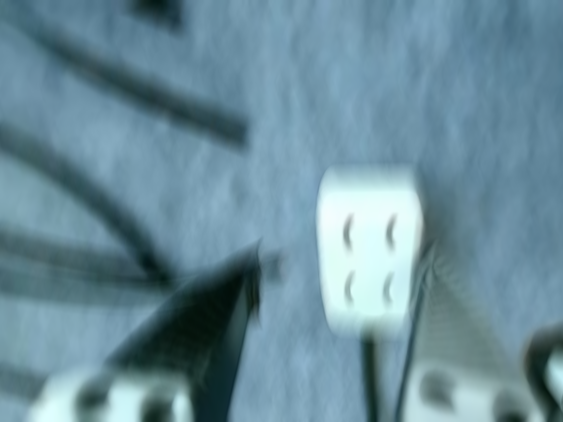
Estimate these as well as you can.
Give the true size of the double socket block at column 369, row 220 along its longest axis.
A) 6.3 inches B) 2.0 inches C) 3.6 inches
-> B) 2.0 inches
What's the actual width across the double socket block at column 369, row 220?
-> 1.1 inches
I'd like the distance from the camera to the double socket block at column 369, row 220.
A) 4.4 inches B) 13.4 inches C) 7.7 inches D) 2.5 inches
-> A) 4.4 inches
